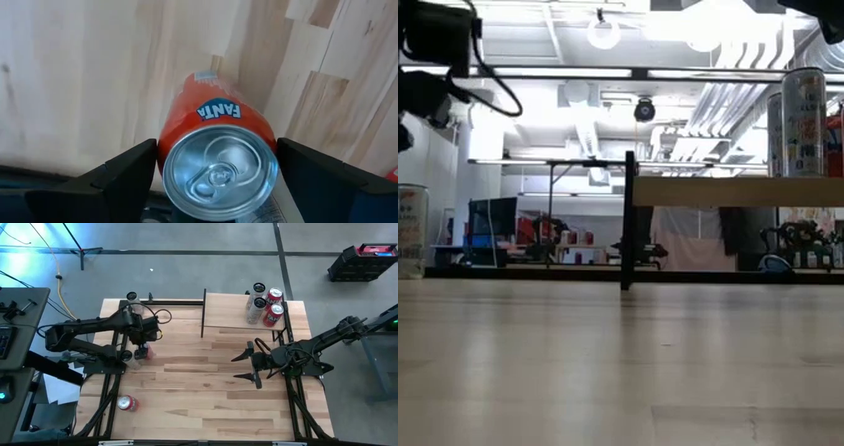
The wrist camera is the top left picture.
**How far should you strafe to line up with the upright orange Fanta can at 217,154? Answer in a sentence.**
I'd say 0.002 m to the left.

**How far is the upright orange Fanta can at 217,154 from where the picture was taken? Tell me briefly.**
Close to 0.093 m.

